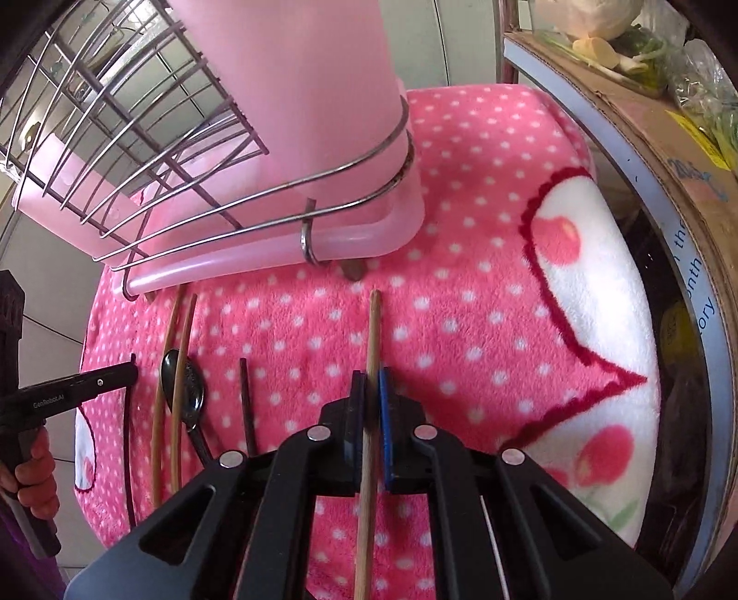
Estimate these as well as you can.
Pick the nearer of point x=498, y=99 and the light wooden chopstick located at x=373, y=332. The light wooden chopstick located at x=373, y=332.
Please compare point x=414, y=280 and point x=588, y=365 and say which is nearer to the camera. Point x=588, y=365.
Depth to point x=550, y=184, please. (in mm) 129 millimetres.
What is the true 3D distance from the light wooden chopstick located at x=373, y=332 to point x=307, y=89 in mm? 102 millimetres.
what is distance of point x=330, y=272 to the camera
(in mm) 153 millimetres.
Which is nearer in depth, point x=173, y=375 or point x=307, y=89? Point x=307, y=89.
